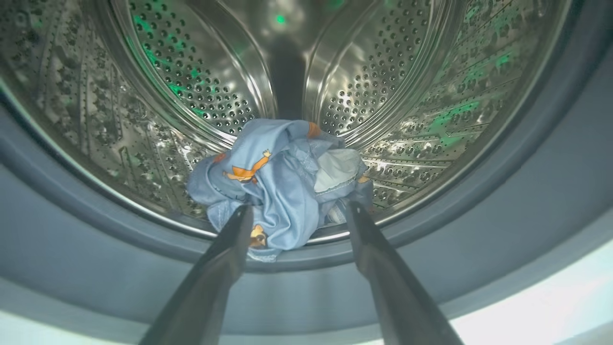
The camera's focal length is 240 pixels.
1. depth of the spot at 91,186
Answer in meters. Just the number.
0.155
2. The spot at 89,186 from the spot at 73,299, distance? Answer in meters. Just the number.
0.074
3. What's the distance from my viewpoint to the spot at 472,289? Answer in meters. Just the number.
0.137
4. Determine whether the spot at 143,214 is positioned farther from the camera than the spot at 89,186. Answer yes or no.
yes
